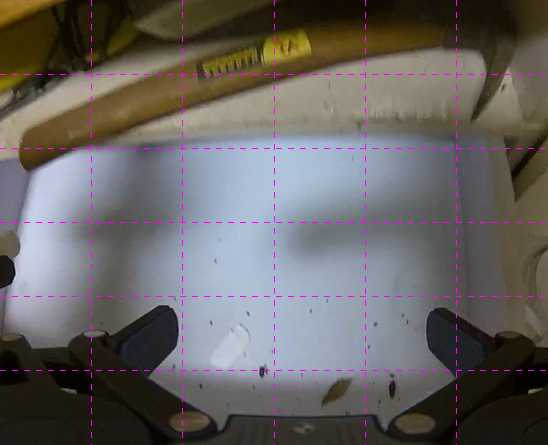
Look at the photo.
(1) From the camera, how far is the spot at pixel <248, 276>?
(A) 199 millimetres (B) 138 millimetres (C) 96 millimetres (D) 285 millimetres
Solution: D
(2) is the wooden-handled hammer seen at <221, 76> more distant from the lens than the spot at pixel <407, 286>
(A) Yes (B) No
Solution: B
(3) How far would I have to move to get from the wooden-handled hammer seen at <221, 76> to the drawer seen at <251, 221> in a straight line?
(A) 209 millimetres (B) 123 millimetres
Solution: B
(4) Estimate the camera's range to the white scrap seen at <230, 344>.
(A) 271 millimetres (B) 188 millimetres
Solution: A
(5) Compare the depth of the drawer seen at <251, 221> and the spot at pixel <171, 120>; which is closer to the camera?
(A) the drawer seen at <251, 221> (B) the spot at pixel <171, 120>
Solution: B
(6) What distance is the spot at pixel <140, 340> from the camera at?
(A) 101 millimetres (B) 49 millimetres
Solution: A
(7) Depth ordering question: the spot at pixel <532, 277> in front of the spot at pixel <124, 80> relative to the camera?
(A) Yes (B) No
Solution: B
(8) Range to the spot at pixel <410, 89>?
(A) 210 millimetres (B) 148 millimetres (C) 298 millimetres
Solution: A
